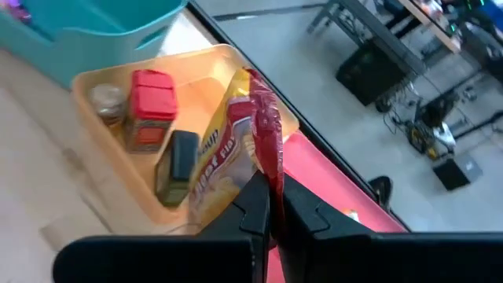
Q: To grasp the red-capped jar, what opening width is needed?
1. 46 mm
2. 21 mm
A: 1. 46 mm
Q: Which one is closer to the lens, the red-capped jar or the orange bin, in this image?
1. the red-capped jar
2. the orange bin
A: 1. the red-capped jar
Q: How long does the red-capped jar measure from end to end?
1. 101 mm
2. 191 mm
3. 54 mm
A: 1. 101 mm
